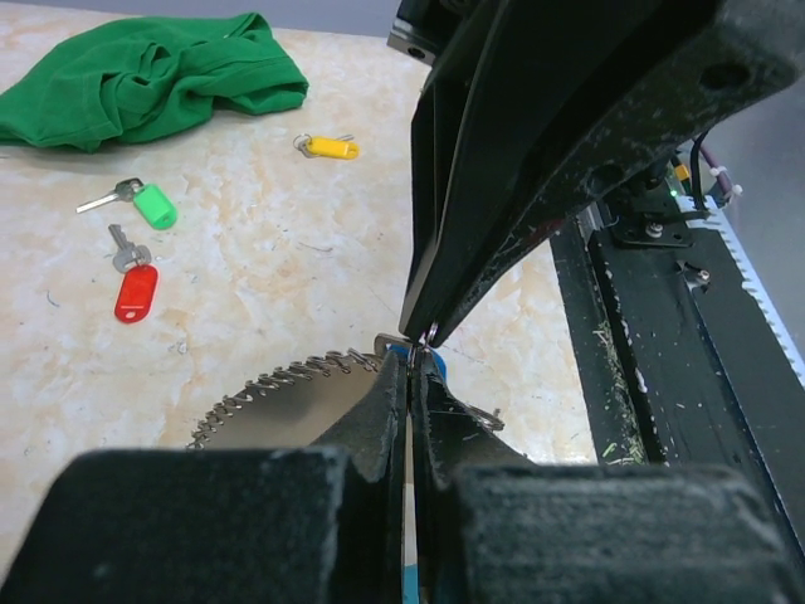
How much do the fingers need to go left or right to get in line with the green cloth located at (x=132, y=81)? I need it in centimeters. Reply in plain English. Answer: Something like 22.8 cm to the left.
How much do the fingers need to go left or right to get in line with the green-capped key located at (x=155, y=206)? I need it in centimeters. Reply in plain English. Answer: Something like 20.2 cm to the left.
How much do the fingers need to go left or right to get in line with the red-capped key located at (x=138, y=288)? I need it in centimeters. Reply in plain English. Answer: Something like 19.1 cm to the left.
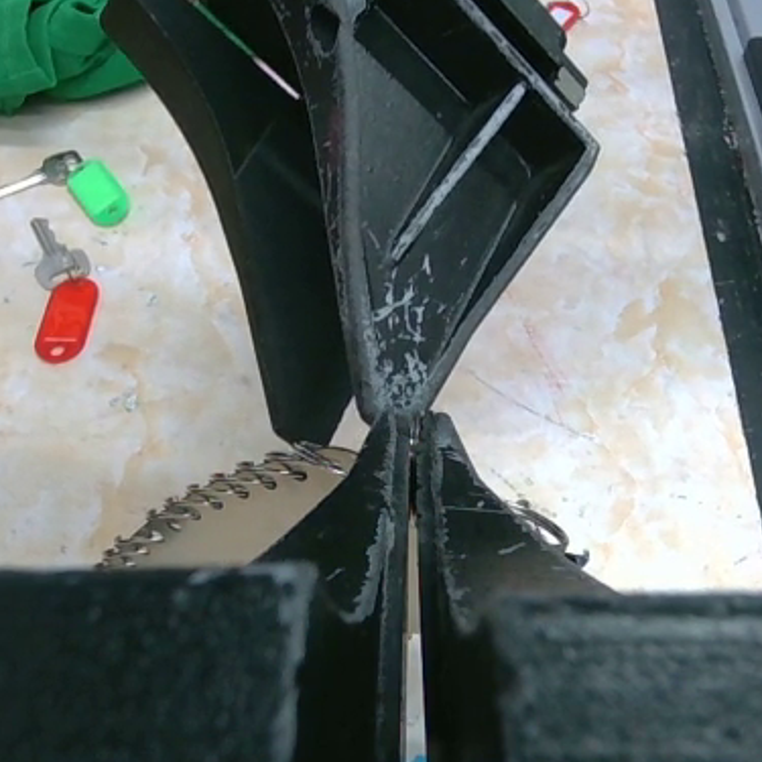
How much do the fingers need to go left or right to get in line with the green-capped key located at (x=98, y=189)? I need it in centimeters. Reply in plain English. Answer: Something like 16.8 cm to the left.
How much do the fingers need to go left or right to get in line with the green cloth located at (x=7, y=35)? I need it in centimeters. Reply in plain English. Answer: Something like 22.1 cm to the left.
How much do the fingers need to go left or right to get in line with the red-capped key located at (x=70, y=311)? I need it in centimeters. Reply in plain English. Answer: Something like 16.2 cm to the left.
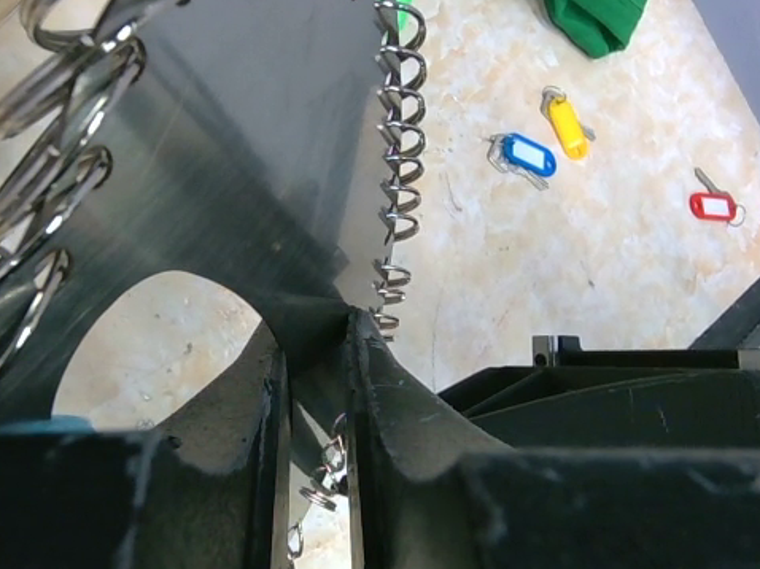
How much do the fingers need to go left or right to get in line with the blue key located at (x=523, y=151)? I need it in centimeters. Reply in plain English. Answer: Something like 14.0 cm to the right.
